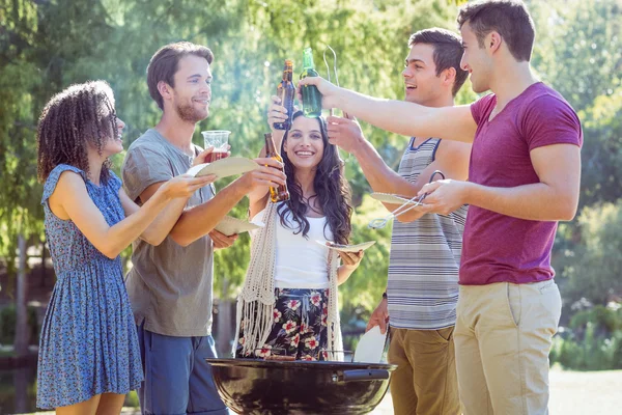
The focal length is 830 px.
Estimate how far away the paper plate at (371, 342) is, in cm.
321.5
